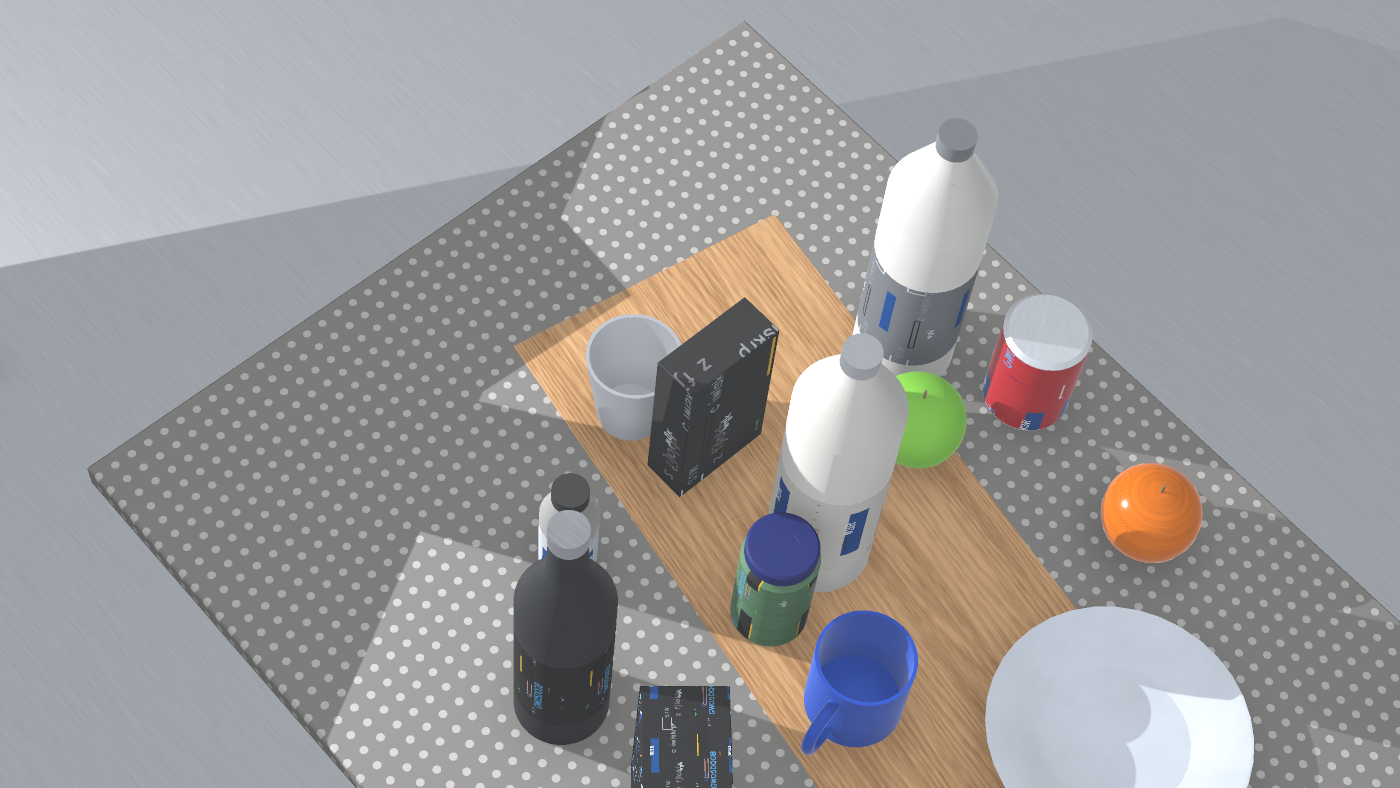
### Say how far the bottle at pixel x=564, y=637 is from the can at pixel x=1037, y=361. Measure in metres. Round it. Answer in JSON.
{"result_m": 0.5}

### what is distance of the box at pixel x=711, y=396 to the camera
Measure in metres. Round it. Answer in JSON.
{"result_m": 1.9}

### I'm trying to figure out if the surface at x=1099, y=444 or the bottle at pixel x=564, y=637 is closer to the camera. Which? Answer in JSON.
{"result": "bottle at pixel x=564, y=637"}

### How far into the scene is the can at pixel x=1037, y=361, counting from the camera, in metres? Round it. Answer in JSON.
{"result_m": 2.0}

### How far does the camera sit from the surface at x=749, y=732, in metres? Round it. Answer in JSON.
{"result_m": 2.0}

